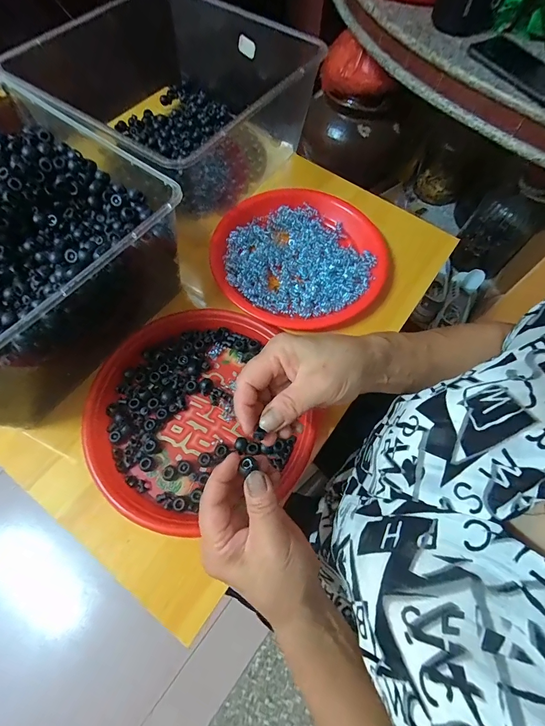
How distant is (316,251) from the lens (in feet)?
1.546

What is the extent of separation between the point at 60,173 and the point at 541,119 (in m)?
0.668

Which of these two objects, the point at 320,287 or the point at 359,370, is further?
the point at 320,287

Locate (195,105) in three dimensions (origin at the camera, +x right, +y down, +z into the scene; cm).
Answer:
(-12.9, -43.3, 57.6)

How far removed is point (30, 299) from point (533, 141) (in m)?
0.720

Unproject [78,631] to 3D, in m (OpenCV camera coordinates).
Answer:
(-0.520, 0.721, 0.919)

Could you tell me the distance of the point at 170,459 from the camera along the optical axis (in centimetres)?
36.5

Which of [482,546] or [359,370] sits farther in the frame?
[359,370]

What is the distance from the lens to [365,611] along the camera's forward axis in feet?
0.673

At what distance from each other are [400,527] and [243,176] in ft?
1.706

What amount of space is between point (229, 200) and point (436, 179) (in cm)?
94.4

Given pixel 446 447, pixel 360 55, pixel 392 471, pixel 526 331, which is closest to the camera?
pixel 446 447

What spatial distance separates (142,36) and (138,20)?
0.074 feet

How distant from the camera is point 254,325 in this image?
0.409 m

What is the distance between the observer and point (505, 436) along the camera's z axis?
7.91 inches

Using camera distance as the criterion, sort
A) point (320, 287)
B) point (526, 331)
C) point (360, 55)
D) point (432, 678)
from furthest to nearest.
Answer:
point (360, 55) > point (320, 287) > point (526, 331) > point (432, 678)

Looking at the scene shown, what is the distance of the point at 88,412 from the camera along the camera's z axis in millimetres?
358

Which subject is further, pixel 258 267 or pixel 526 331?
pixel 258 267

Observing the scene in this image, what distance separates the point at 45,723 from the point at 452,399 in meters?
1.144

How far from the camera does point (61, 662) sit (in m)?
0.861

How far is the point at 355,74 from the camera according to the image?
0.837m

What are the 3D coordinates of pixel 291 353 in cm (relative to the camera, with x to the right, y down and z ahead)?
(1.4, -0.7, 25.6)

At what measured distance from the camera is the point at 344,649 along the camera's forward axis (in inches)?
9.99
